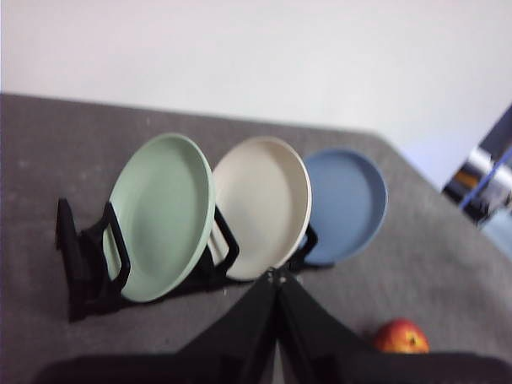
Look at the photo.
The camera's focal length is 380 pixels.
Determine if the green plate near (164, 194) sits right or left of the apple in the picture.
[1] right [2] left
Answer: 2
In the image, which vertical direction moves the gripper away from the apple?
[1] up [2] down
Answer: 1
